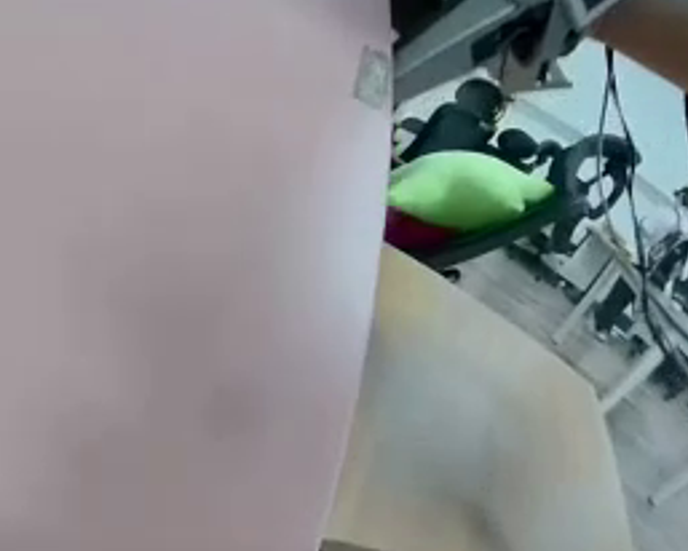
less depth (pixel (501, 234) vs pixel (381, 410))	pixel (381, 410)
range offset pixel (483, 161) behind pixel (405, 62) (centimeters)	65
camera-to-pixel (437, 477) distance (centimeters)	20
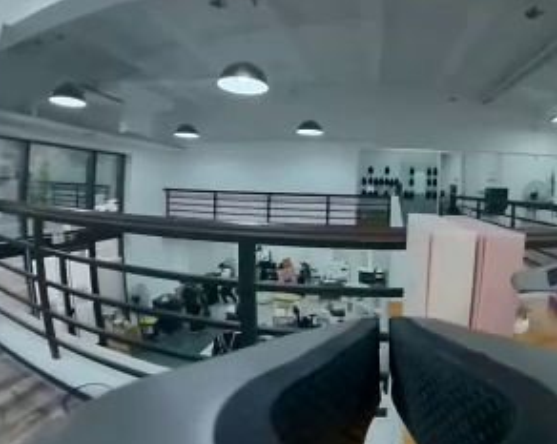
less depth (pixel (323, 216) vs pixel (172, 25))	pixel (172, 25)
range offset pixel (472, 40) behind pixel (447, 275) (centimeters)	273
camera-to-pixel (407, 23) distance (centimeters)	312
